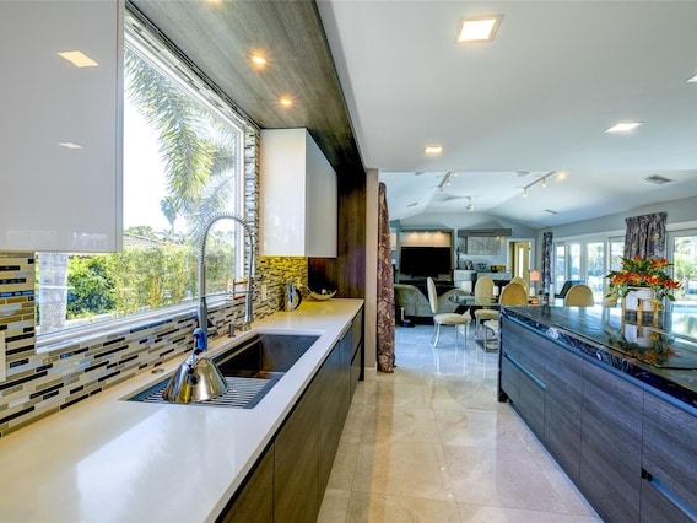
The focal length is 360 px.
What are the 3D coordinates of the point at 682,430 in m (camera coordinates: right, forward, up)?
(1.18, 1.28, -0.59)

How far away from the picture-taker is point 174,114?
1715mm

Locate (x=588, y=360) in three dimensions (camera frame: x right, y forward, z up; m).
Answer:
(1.26, 1.90, -0.52)

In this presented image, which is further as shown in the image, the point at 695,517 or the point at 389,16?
the point at 389,16

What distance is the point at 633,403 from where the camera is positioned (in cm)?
154

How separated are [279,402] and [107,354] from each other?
1.98ft

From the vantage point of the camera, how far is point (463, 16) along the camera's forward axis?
60.7 inches

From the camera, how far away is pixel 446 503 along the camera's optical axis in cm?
194

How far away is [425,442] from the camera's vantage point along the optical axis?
8.47 ft

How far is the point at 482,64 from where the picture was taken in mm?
1908

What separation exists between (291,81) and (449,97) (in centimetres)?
105

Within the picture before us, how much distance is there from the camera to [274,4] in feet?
4.15

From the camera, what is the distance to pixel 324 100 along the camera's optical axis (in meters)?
2.05

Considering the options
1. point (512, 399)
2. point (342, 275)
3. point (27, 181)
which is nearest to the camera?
point (27, 181)

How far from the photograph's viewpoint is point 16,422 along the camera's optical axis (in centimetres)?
89

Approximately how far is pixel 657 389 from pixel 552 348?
3.00 feet

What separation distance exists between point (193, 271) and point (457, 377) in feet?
10.5

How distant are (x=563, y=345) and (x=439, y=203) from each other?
315 inches

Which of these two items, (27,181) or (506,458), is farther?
(506,458)

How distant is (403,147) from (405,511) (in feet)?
9.10

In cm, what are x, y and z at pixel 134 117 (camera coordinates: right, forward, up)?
(-86, 143, 58)

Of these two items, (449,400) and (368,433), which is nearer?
(368,433)

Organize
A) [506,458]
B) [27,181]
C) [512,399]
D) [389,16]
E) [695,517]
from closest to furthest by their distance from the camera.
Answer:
[27,181] < [695,517] < [389,16] < [506,458] < [512,399]
